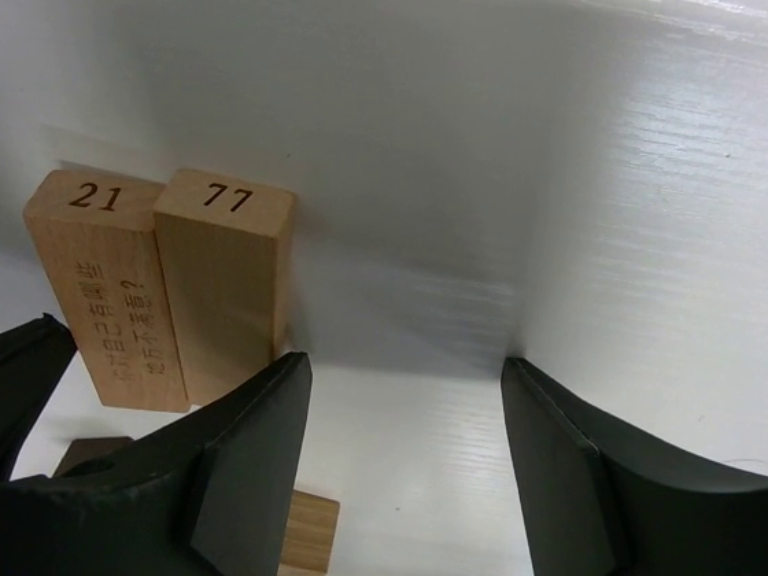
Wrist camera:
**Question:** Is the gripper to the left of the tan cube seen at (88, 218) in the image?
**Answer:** nope

